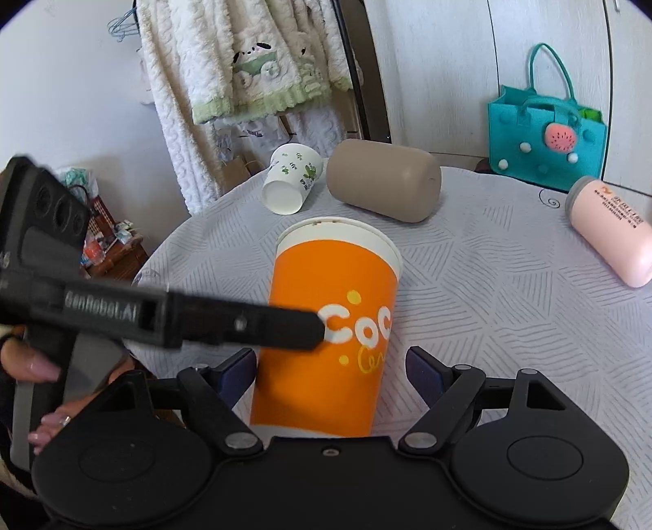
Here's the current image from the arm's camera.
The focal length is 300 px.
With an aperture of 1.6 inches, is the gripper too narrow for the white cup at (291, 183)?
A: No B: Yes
B
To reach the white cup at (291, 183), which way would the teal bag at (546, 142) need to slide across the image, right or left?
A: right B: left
B
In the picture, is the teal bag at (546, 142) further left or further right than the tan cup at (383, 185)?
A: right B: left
A
